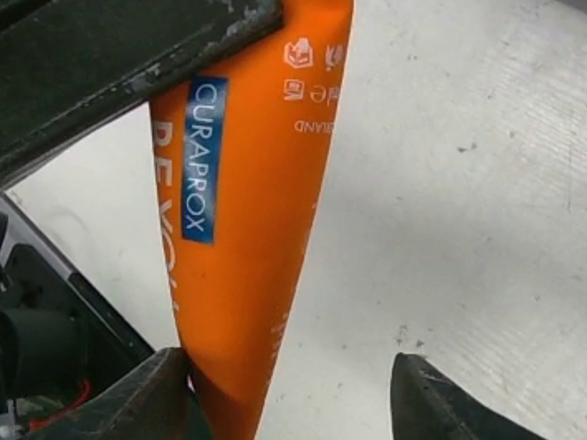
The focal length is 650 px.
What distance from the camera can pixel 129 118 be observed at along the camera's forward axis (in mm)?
476

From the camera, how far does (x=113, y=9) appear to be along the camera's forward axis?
11.8 centimetres

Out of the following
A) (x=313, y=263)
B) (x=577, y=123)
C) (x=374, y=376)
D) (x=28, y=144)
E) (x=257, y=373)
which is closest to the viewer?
(x=28, y=144)

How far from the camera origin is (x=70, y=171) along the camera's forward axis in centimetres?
50.8

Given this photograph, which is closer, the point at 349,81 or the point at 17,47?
the point at 17,47

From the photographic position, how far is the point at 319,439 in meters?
0.361

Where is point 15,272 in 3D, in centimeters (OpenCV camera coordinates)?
(-22.0, 4.2, 51.5)

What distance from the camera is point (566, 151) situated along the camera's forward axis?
0.307 metres

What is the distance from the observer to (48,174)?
522 mm

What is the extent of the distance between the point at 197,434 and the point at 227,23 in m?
0.340

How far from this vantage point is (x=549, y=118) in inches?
12.33

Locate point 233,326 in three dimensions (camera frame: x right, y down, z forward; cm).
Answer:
(-1.2, 2.2, 13.5)

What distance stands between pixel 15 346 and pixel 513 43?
341 millimetres

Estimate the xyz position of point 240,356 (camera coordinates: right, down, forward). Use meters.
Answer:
(-0.011, 0.029, 0.137)

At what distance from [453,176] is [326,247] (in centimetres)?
8.2

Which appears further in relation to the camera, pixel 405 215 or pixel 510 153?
pixel 405 215

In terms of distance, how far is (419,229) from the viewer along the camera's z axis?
34.3 cm

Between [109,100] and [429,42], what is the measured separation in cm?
26.7

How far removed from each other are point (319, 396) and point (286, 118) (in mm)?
268

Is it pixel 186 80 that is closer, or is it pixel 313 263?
pixel 186 80

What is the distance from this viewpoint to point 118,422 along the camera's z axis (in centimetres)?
9.7

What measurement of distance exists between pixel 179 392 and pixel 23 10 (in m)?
0.080

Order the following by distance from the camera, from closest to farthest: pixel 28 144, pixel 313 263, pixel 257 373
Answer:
pixel 28 144 → pixel 257 373 → pixel 313 263
